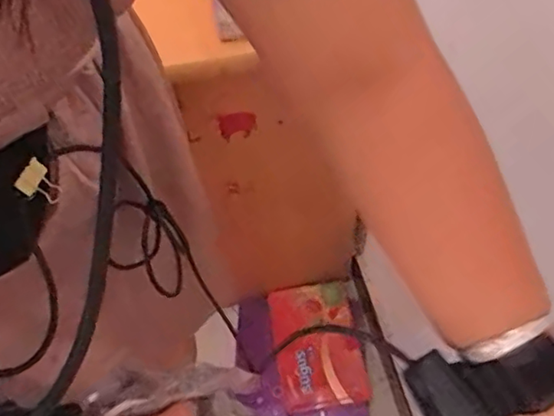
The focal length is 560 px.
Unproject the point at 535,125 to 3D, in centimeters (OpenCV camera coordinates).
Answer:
(21.3, -6.8, 45.1)

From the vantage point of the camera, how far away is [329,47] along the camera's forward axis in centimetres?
30.9

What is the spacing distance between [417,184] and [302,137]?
54.9cm

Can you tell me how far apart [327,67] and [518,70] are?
0.663ft

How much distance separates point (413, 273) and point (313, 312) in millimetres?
877

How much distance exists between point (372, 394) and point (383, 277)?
23.1 cm

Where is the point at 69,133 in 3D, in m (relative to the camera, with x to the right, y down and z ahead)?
(-0.161, -0.058, 0.448)

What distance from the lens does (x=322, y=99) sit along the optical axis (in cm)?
32.9

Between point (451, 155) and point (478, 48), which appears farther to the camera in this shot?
point (478, 48)

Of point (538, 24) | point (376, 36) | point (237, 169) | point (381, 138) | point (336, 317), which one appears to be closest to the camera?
point (376, 36)

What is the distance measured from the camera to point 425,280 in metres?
0.35

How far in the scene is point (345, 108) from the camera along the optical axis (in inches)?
12.90

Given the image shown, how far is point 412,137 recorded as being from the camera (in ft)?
1.06

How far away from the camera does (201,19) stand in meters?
0.70

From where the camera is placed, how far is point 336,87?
0.32m

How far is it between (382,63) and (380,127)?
38 millimetres

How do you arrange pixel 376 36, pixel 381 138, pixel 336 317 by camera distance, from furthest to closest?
pixel 336 317, pixel 381 138, pixel 376 36

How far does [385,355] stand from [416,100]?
2.988 feet

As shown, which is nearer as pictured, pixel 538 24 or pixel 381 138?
pixel 381 138

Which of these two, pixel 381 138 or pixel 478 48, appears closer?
pixel 381 138

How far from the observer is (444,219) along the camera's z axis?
1.096 ft

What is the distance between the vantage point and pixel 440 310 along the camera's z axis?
34.8cm

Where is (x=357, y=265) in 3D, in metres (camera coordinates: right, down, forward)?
(0.175, 0.124, 1.211)
